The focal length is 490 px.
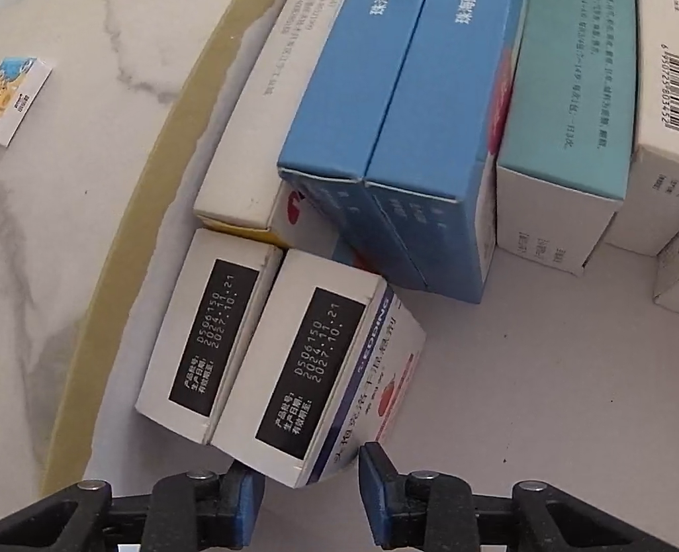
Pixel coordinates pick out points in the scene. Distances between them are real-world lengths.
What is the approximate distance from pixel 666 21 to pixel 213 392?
0.19 meters

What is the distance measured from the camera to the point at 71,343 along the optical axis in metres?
0.26

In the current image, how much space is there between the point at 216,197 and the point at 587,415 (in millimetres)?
156

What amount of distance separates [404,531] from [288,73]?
12.1 cm

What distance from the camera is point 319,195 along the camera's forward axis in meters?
0.13

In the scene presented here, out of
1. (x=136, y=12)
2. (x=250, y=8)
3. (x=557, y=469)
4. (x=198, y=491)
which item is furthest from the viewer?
(x=136, y=12)

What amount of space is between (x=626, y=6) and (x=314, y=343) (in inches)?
6.10

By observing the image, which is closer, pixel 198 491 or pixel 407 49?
pixel 198 491

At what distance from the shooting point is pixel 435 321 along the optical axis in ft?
0.66

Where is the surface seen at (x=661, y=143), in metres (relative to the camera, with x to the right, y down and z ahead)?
(0.091, -0.040, 0.116)

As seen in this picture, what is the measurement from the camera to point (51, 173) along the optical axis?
30.6 cm

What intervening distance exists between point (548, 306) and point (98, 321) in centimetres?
16.3

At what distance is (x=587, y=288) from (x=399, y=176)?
12.0 centimetres

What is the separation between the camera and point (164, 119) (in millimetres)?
283

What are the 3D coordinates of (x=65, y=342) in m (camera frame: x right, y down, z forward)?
(-0.164, 0.036, 0.263)

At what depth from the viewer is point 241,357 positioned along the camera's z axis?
12.9cm

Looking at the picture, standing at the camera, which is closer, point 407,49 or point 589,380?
point 407,49

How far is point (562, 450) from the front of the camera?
0.562ft

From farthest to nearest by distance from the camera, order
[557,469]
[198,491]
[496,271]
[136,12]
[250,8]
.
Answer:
[136,12] → [496,271] → [557,469] → [250,8] → [198,491]

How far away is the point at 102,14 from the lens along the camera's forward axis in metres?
0.34

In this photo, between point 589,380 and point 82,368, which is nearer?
point 82,368

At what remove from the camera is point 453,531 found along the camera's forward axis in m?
0.07

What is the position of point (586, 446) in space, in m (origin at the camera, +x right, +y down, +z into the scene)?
(0.098, 0.063, 0.169)
